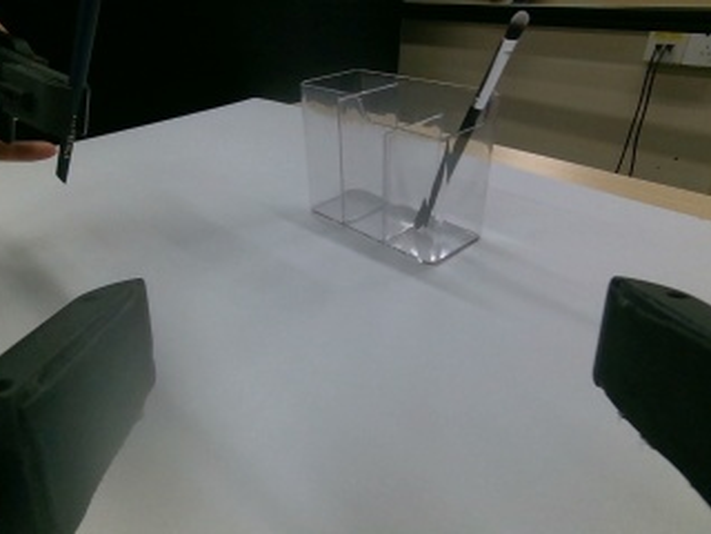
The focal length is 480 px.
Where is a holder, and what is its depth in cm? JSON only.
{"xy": [398, 165], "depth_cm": 29.7}
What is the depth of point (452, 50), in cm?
164.3
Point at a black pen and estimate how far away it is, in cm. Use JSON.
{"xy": [447, 163], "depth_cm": 27.8}
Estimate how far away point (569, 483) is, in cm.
17.9
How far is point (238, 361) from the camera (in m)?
0.246
